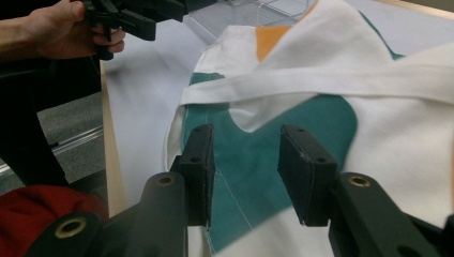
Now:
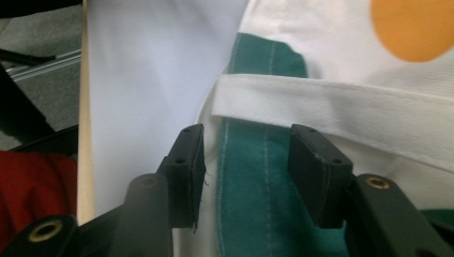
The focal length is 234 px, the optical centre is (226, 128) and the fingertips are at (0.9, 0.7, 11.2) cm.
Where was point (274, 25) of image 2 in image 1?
[212, 66]
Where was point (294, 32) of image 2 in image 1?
[222, 68]
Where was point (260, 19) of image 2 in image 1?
[204, 65]
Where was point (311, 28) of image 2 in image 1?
[230, 65]
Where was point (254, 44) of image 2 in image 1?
[201, 76]
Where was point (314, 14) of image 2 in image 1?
[231, 59]
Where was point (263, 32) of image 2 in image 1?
[206, 70]
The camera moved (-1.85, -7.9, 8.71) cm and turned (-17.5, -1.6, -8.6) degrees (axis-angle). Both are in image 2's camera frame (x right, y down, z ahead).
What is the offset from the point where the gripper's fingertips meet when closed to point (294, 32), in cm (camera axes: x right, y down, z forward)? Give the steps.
Same point in image 1: (222, 68)
Lens distortion: small
Corrected for the turn = (222, 68) rotated by (17.5, 1.6, 8.6) degrees = (245, -17)
Shift in x = 245 - 294 = -49 px
Pixels from centre = 245 - 226 = 19 px
Depth = (focal length × move right - pixels from centre × move ahead) / shift = (234 × (-1.85) - 19 × 8.71) / (-49) = (-432.9 - 165.49) / (-49) = -598.39 / (-49) = 12.2 cm
Right of the camera = (x - centre x) × depth / focal length = (294 - 226) × 12.2 / 234 = 3.5 cm
Down from the camera = (y - centre y) × depth / focal length = (32 - 128) × 12.2 / 234 = -5.0 cm
From the fingertips = (right, down, depth) - fingertips = (3.5, -5.0, 12.2) - (0.9, 0.7, 11.2) = (2.6, -5.7, 1.0) cm
Is that point where the fingertips would close? no
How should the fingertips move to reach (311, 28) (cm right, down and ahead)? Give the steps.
Same point in image 1: (230, 65)
Lens distortion: small
Corrected for the turn = (230, 65) rotated by (17.5, 1.6, 8.6) degrees = (254, -19)
Shift in x = 254 - 311 = -57 px
Pixels from centre = 254 - 226 = 28 px
Depth = (focal length × move right - pixels from centre × move ahead) / shift = (234 × (-1.85) - 28 × 8.71) / (-57) = (-432.9 - 243.88) / (-57) = -676.78 / (-57) = 11.9 cm
Right of the camera = (x - centre x) × depth / focal length = (311 - 226) × 11.9 / 234 = 4.3 cm
Down from the camera = (y - centre y) × depth / focal length = (28 - 128) × 11.9 / 234 = -5.1 cm
From the fingertips = (right, down, depth) - fingertips = (4.3, -5.1, 11.9) - (0.9, 0.7, 11.2) = (3.4, -5.8, 0.7) cm
Is that point where the fingertips would close? no
